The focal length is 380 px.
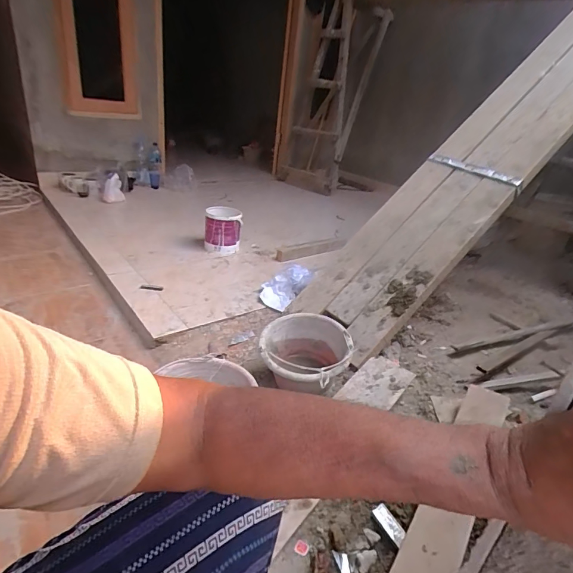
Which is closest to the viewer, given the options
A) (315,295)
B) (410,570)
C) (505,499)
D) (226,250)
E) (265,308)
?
(505,499)

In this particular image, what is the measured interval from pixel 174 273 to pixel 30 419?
1.450 m

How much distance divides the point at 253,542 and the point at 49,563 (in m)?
0.195

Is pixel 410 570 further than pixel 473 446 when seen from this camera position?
Yes

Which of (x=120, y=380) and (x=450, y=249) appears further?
(x=450, y=249)

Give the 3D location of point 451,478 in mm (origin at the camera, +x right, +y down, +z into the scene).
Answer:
(112, 130, 257)

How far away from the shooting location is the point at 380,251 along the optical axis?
129.1 centimetres

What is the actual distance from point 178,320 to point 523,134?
134.5 cm

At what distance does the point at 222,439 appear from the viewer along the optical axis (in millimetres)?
303

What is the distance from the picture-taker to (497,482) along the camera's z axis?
0.248 meters

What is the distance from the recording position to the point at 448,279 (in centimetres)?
190.8

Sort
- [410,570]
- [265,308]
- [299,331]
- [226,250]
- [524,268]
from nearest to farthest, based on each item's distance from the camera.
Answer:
1. [410,570]
2. [299,331]
3. [265,308]
4. [226,250]
5. [524,268]

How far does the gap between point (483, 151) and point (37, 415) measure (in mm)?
1509

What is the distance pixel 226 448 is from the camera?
301 mm

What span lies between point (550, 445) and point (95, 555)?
0.399 metres

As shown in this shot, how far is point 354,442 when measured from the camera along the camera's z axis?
28.7 cm

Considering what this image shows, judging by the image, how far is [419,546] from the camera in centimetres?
71.1

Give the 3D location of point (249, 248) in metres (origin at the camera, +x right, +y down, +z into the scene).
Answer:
(-0.197, -0.203, 2.008)

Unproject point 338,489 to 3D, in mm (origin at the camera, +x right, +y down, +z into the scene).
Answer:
(39, 153, 286)

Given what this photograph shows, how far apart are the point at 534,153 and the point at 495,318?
0.619 meters

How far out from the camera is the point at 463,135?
1416 mm

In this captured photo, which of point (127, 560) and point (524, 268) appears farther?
point (524, 268)

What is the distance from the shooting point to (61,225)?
218.5 cm
